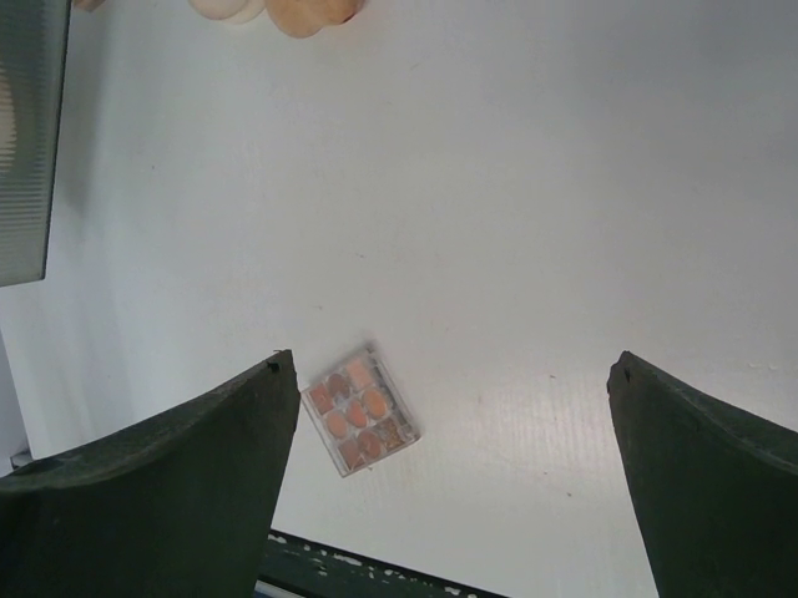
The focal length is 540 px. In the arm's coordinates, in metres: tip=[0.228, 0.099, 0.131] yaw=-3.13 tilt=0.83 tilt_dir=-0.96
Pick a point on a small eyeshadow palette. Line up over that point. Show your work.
Small eyeshadow palette: pixel (359, 411)
Going straight down, the gripper lands at: (597, 281)
Offset right in the picture ≈ -0.147 m
Offset up in the picture ≈ -0.100 m
Picture right, in the arm's axes = (cos(yaw), sin(yaw)) = (cos(-3.13), sin(-3.13)) = (-1.000, -0.012)
Picture up, in the arm's axes = (-sin(yaw), cos(yaw)) = (0.012, -1.000)
Move = offset right × picture right + offset up × picture up = -0.147 × (-1.000, -0.012) + (-0.100) × (0.012, -1.000) = (0.146, 0.102) m
New position = tip + move = (0.228, 0.099) + (0.146, 0.102) = (0.374, 0.201) m
Distance to move = √(0.146² + 0.102²) = 0.178 m
Lined up before moving (within 0.02 m)? 0.178 ≥ 0.02, so no
